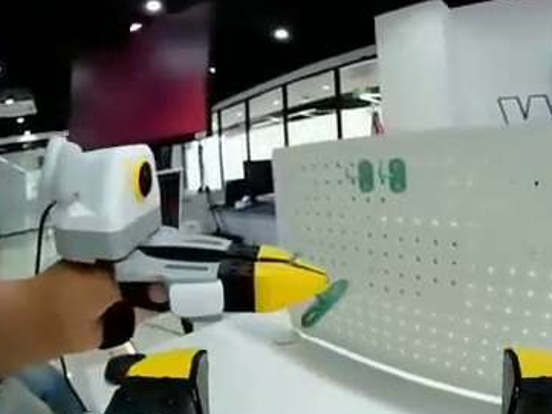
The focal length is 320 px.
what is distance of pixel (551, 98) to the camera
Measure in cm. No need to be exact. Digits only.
175

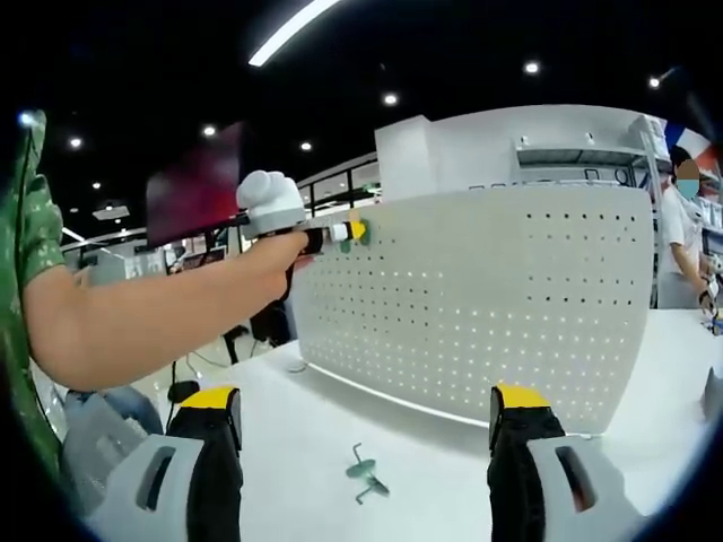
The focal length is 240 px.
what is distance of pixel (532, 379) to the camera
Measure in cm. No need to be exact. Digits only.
26

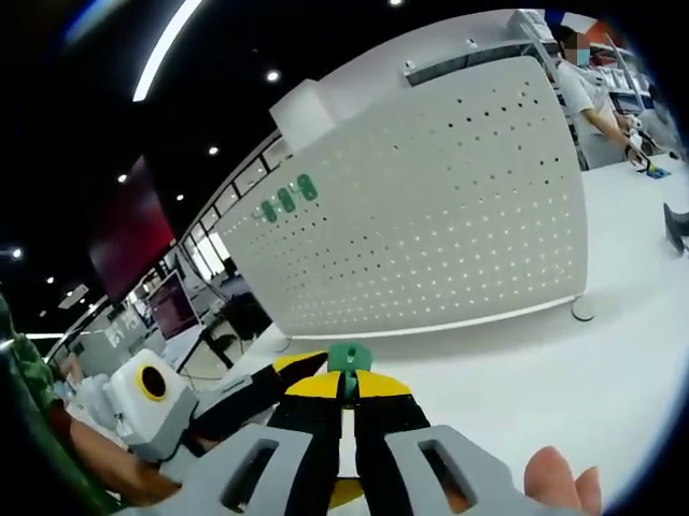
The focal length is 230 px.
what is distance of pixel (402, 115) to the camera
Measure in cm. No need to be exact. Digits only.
23

